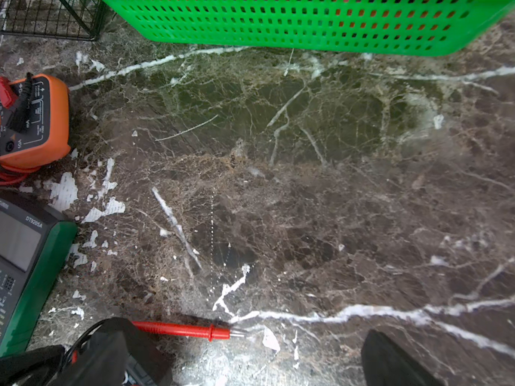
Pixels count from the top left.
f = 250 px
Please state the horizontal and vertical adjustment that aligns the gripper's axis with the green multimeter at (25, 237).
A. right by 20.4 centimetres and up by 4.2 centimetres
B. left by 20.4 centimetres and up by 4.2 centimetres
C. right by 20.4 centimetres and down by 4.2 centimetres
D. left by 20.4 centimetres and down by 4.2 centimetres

D

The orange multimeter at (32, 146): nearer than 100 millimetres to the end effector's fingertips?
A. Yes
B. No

B

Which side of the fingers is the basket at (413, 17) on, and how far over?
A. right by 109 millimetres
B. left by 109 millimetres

A

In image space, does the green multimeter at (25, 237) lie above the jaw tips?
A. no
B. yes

B

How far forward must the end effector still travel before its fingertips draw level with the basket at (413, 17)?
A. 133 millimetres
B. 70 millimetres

A

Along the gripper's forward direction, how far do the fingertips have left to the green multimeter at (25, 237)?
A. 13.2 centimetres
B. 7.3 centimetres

A

